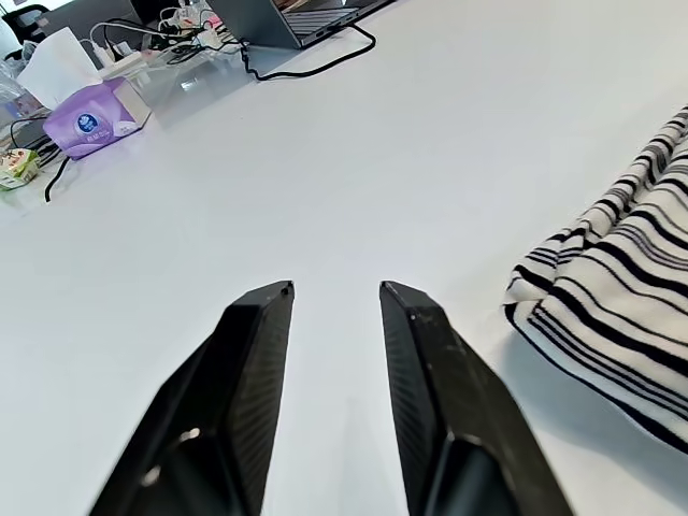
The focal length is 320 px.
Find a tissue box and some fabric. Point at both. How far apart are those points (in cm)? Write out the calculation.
Tissue box: at (105, 112), depth ≈ 46.4 cm
Fabric: at (598, 296), depth ≈ 11.0 cm
Offset in the image plane ≈ 49.3 cm
Depth offset = 46.4 − 11.0 = 35.4 cm
Distance = √(offset in the image plane² + depth offset²) = √(49.3² + 35.4²) = 60.7 cm
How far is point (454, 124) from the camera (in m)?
0.24
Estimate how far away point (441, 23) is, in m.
0.41
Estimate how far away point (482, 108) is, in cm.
24.8
